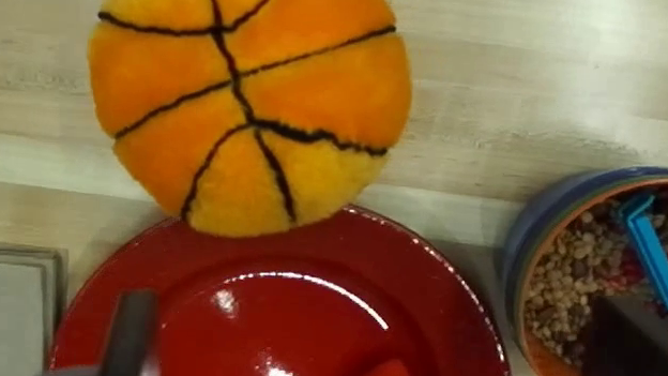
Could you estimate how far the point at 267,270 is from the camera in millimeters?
419 millimeters.
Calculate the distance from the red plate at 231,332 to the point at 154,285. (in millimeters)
53 millimeters.
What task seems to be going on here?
Moving objects on a table
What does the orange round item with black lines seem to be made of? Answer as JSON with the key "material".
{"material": "plush fabric"}
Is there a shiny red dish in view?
Yes, there is.
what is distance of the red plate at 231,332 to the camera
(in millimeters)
427 millimeters.
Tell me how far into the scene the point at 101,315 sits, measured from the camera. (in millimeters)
399 millimeters.
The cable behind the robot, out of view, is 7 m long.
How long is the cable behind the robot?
7 m
